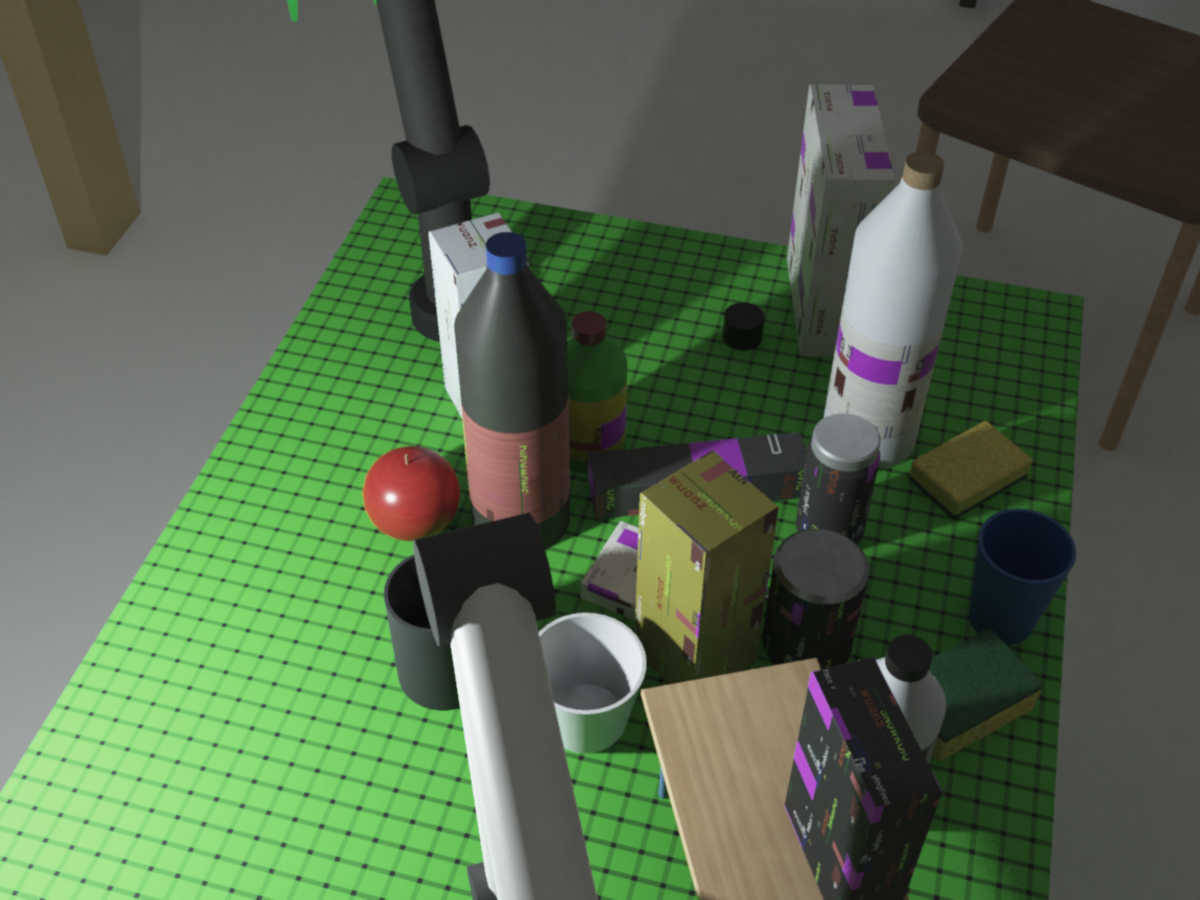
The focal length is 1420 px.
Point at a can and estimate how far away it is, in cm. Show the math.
Position in the image: (814, 598)
Endpoints: (769, 592), (861, 606)
Apparent span = √((861 − 769)² + (606 − 592)²) = 93 px
Actual span ≈ 7.1 cm
Distance from the camera = focal length × actual span / apparent span = 1420 × 7.1 / 93 = 108.4 cm
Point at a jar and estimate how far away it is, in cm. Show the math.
Position in the image: (839, 476)
Endpoints: (804, 468), (874, 482)
Apparent span = √((874 − 804)² + (482 − 468)²) = 71 px
Actual span ≈ 5.8 cm
Distance from the camera = focal length × actual span / apparent span = 1420 × 5.8 / 71 = 116.0 cm
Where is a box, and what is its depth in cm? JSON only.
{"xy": [859, 786], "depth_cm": 80.3}
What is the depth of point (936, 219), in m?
1.135
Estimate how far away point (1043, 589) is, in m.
1.111
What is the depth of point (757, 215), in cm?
255.7
